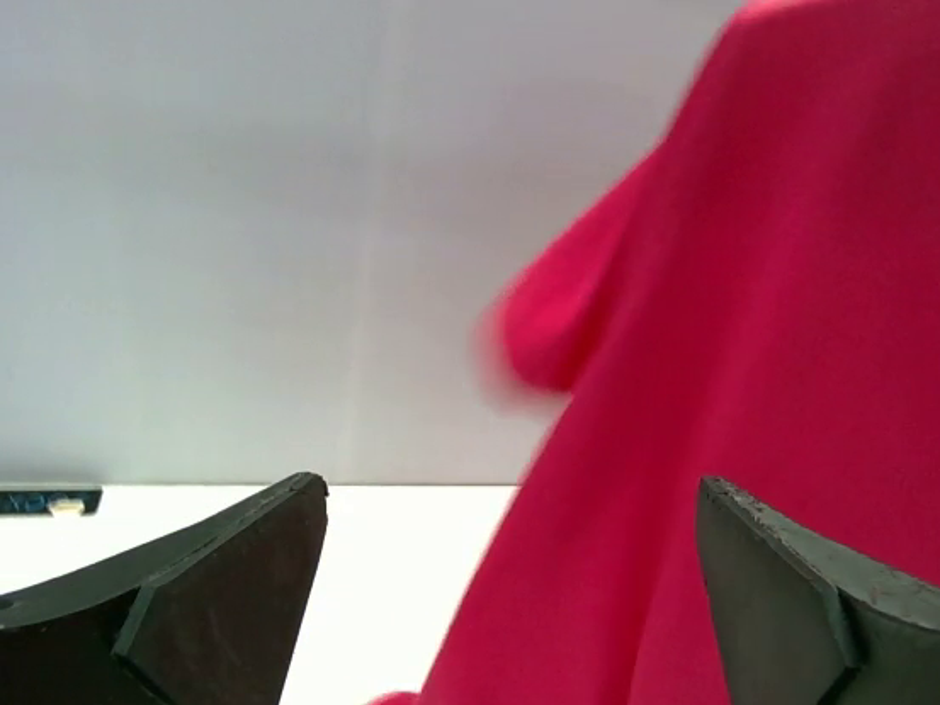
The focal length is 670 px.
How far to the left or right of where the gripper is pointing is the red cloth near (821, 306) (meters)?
0.113 metres right
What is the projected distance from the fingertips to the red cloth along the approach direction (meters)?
around 0.107 metres
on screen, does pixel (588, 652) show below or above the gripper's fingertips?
below
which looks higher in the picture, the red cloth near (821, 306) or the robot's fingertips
the red cloth near (821, 306)
